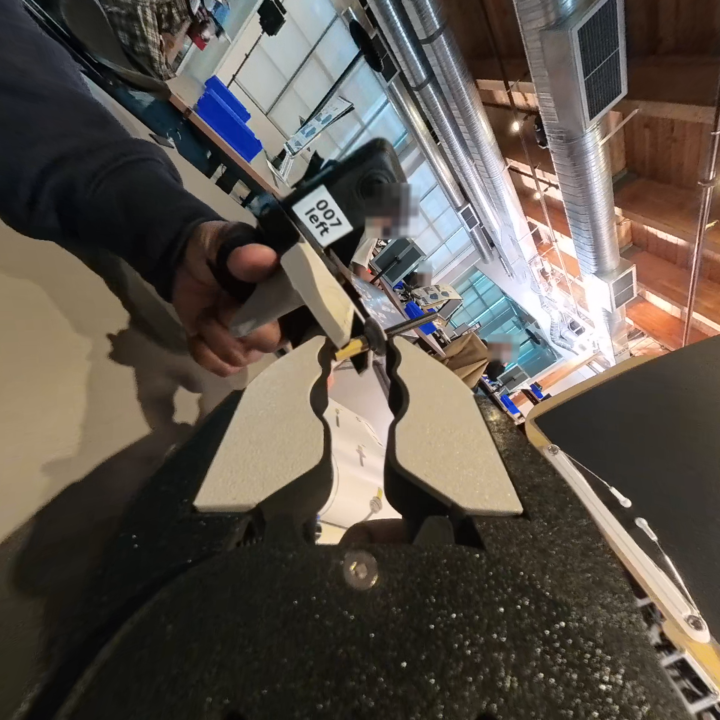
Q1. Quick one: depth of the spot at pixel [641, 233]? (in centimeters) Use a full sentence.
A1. From where the picture was taken, the spot at pixel [641, 233] is about 393.6 cm away.

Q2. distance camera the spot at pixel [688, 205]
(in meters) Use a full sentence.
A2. The estimated depth of the spot at pixel [688, 205] from the camera is 2.937 m.

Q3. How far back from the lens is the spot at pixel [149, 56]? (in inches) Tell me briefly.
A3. The spot at pixel [149, 56] sits 46.0 in from the camera.

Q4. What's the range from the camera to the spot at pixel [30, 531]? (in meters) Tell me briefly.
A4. The depth of the spot at pixel [30, 531] is 0.121 m.

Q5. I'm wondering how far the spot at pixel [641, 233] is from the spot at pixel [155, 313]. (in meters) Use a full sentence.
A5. Taking depth into account, the spot at pixel [155, 313] and the spot at pixel [641, 233] are 5.562 m apart.

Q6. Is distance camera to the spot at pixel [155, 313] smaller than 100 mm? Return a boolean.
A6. false

